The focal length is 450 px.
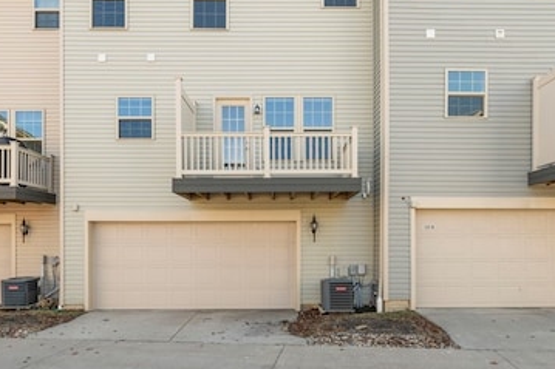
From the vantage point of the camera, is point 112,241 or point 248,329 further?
point 112,241

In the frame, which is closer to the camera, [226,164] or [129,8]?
[226,164]

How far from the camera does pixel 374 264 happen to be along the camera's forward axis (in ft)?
31.8

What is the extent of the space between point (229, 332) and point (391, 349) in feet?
9.00

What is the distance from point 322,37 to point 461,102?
331cm

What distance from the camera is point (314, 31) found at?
34.5 ft

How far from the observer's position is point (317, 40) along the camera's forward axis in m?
10.5

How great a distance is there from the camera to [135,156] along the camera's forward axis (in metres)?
10.1

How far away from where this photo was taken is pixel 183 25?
10.5 metres

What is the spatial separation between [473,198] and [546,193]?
1487mm

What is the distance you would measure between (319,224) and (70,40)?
6.81 m

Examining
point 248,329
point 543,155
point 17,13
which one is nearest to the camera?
point 248,329

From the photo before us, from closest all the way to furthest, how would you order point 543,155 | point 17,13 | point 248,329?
point 248,329 < point 543,155 < point 17,13

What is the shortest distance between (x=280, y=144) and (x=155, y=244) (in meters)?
3.63

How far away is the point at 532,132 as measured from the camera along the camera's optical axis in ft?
31.3

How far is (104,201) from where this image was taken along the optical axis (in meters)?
9.97

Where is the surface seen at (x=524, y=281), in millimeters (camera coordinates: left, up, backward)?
(-5203, -2076, -9370)

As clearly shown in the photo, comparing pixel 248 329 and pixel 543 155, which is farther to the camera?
pixel 543 155

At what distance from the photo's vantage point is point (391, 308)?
9049 mm

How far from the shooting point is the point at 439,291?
368 inches

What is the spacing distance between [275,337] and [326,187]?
302 cm

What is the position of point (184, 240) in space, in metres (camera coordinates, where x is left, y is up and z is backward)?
(2.07, -1.27, -10.01)

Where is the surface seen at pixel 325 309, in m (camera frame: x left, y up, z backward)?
(-0.98, -2.58, -9.00)
